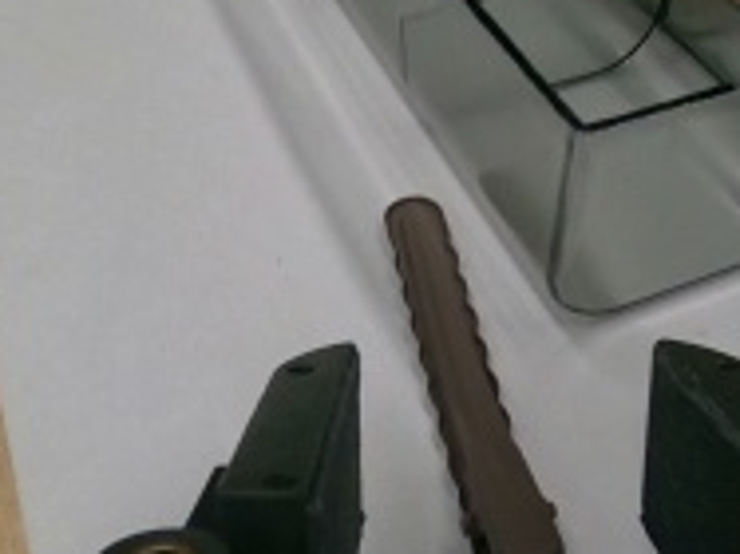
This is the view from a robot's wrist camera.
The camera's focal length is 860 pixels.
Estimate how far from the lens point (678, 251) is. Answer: Approximately 140 mm.
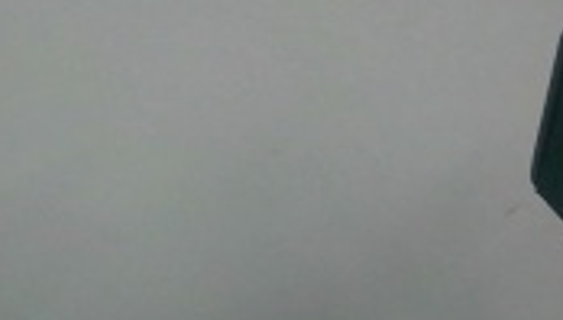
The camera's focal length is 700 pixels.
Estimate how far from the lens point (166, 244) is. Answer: Approximately 144 mm.
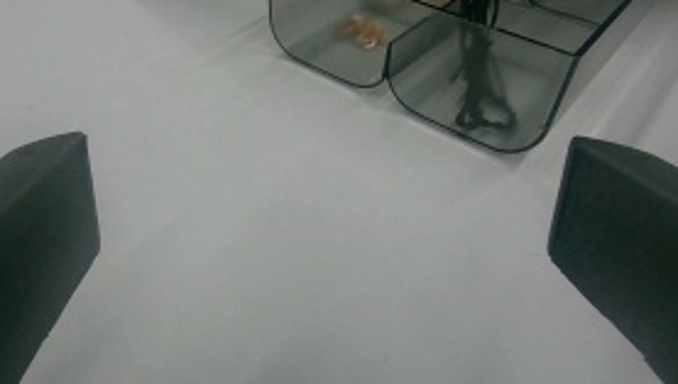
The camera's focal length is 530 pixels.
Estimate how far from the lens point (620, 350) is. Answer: Approximately 142 mm.
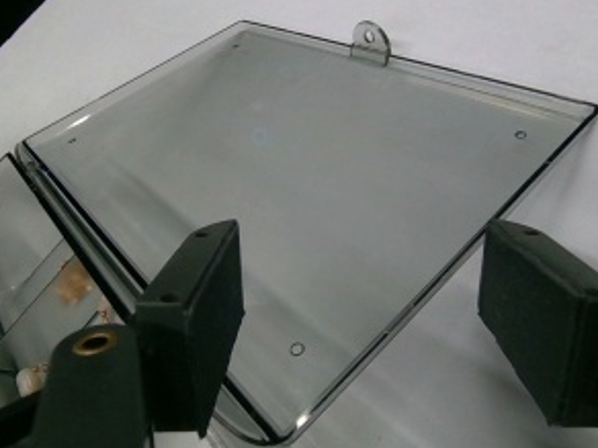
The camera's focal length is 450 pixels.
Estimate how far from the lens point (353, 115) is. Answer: Approximately 173 mm.
